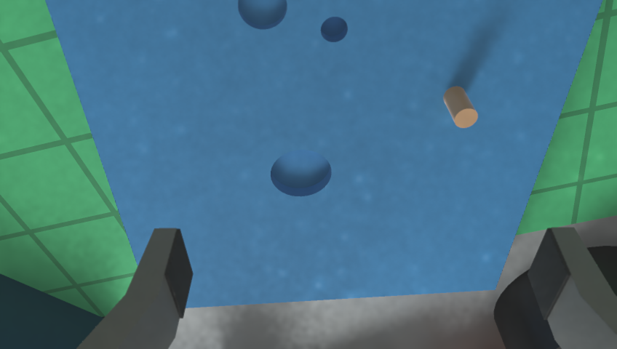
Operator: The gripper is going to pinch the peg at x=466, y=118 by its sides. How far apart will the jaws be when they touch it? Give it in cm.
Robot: roughly 0.8 cm
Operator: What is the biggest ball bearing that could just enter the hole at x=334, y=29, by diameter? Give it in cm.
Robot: roughly 0.9 cm
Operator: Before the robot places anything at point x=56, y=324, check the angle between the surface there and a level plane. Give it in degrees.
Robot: roughly 90 degrees
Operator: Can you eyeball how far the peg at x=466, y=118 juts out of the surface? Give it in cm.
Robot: roughly 1.5 cm
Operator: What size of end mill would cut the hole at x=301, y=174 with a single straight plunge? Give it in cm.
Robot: roughly 2.6 cm
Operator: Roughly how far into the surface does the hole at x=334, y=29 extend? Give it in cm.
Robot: roughly 0.5 cm
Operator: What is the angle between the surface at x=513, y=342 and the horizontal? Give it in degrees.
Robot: roughly 90 degrees
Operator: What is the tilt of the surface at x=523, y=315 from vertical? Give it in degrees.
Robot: roughly 0 degrees
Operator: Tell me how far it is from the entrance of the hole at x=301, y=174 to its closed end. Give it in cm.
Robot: roughly 0.6 cm
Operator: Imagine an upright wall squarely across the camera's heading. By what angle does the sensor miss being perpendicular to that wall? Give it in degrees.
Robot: roughly 41 degrees
